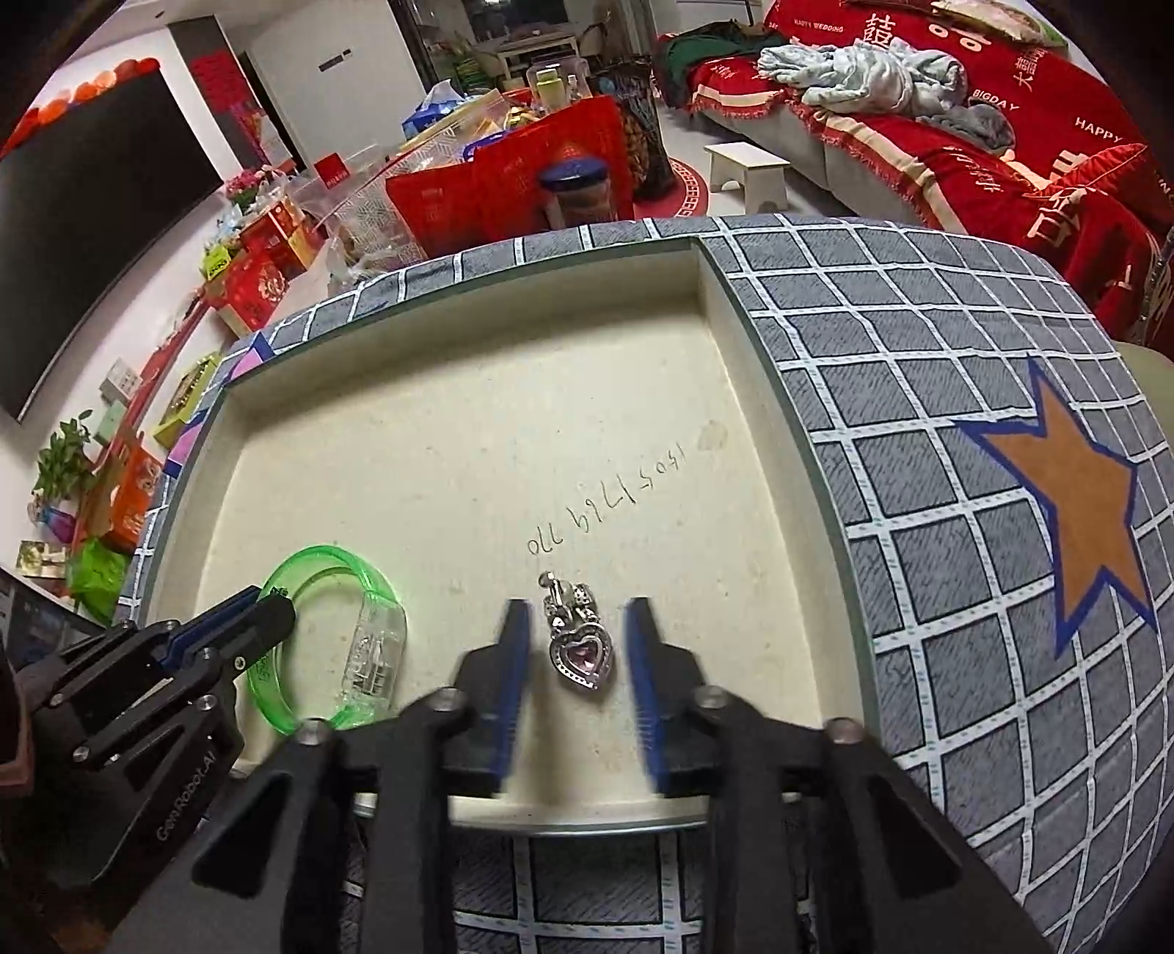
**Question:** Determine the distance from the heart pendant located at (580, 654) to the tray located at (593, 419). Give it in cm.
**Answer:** ~9.0 cm

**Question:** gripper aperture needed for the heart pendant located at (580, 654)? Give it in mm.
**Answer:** 17 mm, roughly.

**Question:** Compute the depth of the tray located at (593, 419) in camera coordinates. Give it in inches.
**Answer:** 6.8 in, roughly.

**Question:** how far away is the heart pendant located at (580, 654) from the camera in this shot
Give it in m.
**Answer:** Depth: 0.125 m.

